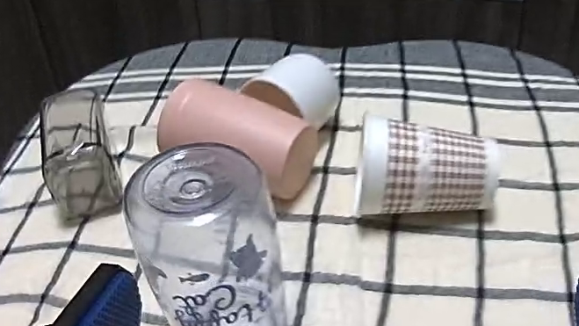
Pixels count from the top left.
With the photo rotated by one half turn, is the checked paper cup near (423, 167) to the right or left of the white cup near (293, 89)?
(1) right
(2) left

(2)

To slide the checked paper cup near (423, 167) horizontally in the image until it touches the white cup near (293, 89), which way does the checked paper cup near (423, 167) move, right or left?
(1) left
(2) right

(1)

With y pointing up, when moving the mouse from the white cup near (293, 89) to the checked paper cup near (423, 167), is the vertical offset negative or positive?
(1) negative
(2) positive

(1)

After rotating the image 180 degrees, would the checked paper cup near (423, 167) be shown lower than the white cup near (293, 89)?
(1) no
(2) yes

(1)

